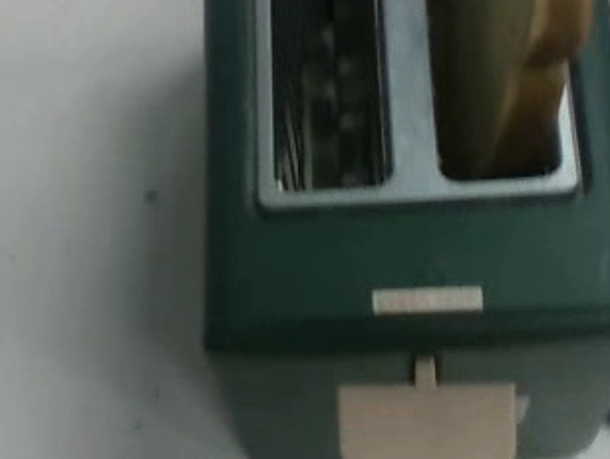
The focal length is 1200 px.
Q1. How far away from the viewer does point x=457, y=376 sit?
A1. about 36.3 centimetres

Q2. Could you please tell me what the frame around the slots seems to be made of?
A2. It seems to be made of metal.

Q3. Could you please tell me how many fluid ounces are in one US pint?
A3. 16 fluid ounces

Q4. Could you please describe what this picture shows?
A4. A dark green two-slot toaster sits on a pale surface, with a slice of bread in one slot and the other slot empty.

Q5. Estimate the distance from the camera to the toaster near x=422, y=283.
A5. about 34.1 centimetres

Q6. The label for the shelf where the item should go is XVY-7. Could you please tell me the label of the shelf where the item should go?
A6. XVY-7

